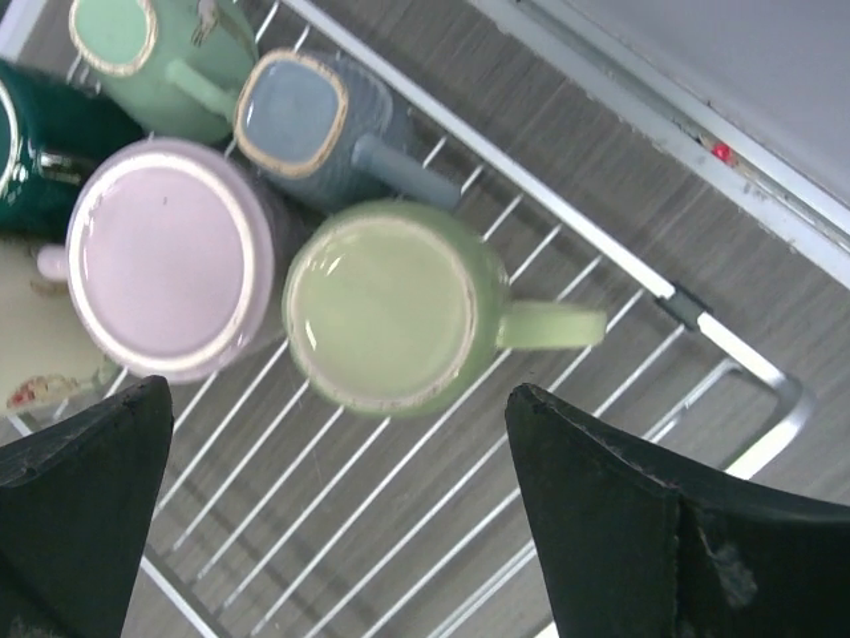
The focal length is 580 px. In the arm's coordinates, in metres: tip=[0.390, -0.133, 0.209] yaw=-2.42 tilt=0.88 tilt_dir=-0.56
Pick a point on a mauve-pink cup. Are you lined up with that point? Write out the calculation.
Mauve-pink cup: at (185, 238)
Going straight down, the gripper lands at: (395, 369)
Error right in the image ≈ -0.091 m
Error up in the image ≈ 0.051 m
Image right, in the arm's axes = (cos(yaw), sin(yaw)) = (cos(-2.42), sin(-2.42)) = (-0.751, -0.661)
Image up, in the arm's axes = (-sin(yaw), cos(yaw)) = (0.661, -0.751)
Move = error right × image right + error up × image up = -0.091 × (-0.751, -0.661) + 0.051 × (0.661, -0.751) = (0.102, 0.022) m
Goal = tip + move = (0.390, -0.133) + (0.102, 0.022) = (0.492, -0.111) m
Distance to move = √(0.102² + 0.022²) = 0.104 m
Lined up (within 0.02 m)? 0.104 ≥ 0.02, so no
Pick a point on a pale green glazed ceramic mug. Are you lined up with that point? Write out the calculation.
Pale green glazed ceramic mug: at (404, 315)
Going straight down, the gripper lands at: (395, 369)
Error right in the image ≈ 0.004 m
Error up in the image ≈ 0.019 m
Image right, in the arm's axes = (cos(yaw), sin(yaw)) = (cos(-2.42), sin(-2.42)) = (-0.751, -0.661)
Image up, in the arm's axes = (-sin(yaw), cos(yaw)) = (0.661, -0.751)
Move = error right × image right + error up × image up = 0.004 × (-0.751, -0.661) + 0.019 × (0.661, -0.751) = (0.010, -0.017) m
Goal = tip + move = (0.390, -0.133) + (0.010, -0.017) = (0.400, -0.150) m
Distance to move = √(0.010² + (-0.017)²) = 0.01972 m
Lined up (within 0.02 m)? 0.01972 < 0.02, so yes
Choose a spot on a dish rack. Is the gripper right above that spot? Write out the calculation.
Dish rack: at (245, 411)
Going straight down, the gripper lands at: (395, 369)
Error right in the image ≈ -0.137 m
Error up in the image ≈ -0.047 m
Image right, in the arm's axes = (cos(yaw), sin(yaw)) = (cos(-2.42), sin(-2.42)) = (-0.751, -0.661)
Image up, in the arm's axes = (-sin(yaw), cos(yaw)) = (0.661, -0.751)
Move = error right × image right + error up × image up = -0.137 × (-0.751, -0.661) + (-0.047) × (0.661, -0.751) = (0.072, 0.126) m
Goal = tip + move = (0.390, -0.133) + (0.072, 0.126) = (0.462, -0.007) m
Distance to move = √(0.072² + 0.126²) = 0.145 m
Lined up (within 0.02 m)? 0.145 ≥ 0.02, so no
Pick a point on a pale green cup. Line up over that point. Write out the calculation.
Pale green cup: at (150, 43)
Going straight down, the gripper lands at: (395, 369)
Error right in the image ≈ -0.120 m
Error up in the image ≈ 0.143 m
Image right, in the arm's axes = (cos(yaw), sin(yaw)) = (cos(-2.42), sin(-2.42)) = (-0.751, -0.661)
Image up, in the arm's axes = (-sin(yaw), cos(yaw)) = (0.661, -0.751)
Move = error right × image right + error up × image up = -0.120 × (-0.751, -0.661) + 0.143 × (0.661, -0.751) = (0.185, -0.028) m
Goal = tip + move = (0.390, -0.133) + (0.185, -0.028) = (0.575, -0.161) m
Distance to move = √(0.185² + (-0.028)²) = 0.187 m
Lined up to begin with (within 0.02 m)? 0.187 ≥ 0.02, so no
